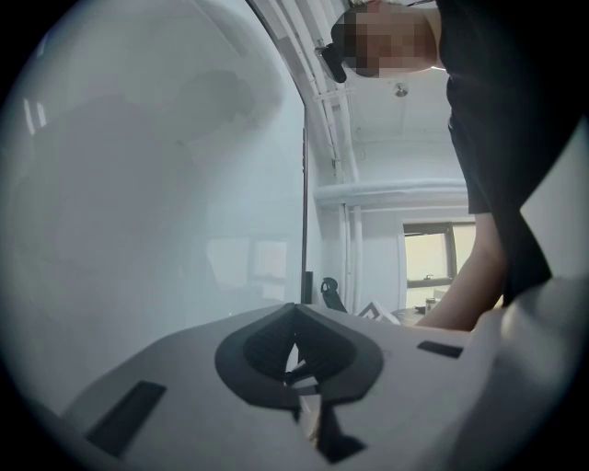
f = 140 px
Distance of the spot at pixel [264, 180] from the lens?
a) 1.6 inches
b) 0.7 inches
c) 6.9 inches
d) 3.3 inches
c
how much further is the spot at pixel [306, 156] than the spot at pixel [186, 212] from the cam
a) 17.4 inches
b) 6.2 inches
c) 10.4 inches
c
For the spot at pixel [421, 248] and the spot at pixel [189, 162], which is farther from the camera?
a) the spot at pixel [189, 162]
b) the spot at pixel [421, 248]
b
